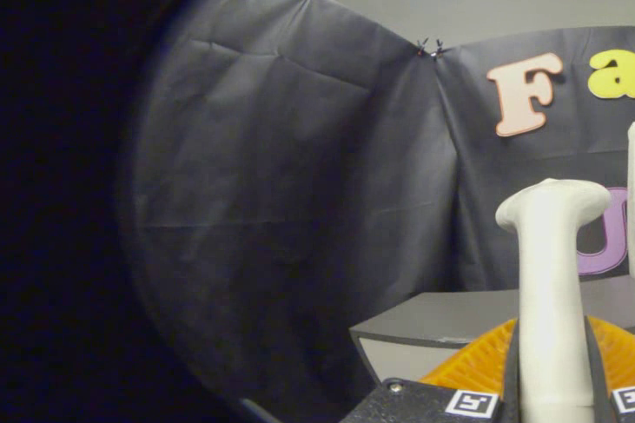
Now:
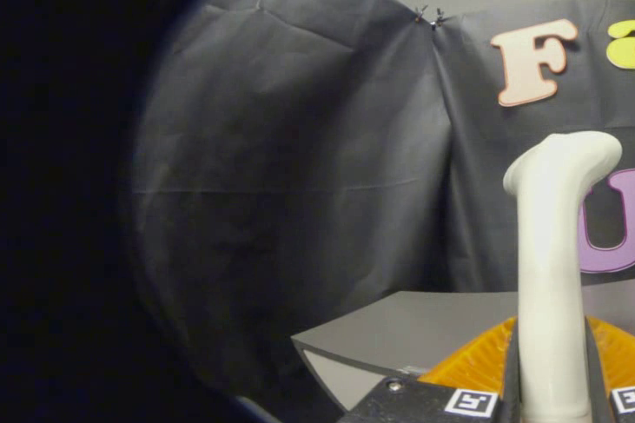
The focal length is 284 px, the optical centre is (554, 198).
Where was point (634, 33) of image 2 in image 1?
[613, 63]
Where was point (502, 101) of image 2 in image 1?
[499, 131]
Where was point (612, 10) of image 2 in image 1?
[595, 40]
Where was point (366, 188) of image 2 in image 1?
[391, 211]
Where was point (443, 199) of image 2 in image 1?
[454, 217]
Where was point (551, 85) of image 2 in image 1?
[540, 117]
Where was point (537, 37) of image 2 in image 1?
[527, 72]
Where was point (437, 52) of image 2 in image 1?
[440, 84]
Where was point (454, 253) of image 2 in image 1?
[464, 261]
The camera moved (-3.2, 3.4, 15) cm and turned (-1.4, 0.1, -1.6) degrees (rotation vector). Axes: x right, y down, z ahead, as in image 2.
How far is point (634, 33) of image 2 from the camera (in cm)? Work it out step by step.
Match in image 1: (613, 63)
Lens distortion: too large to triangulate
Depth by eye ≈ 78.9 cm
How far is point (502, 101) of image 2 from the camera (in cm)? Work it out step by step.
Match in image 1: (499, 131)
Lens distortion: too large to triangulate
Depth by eye ≈ 75.5 cm
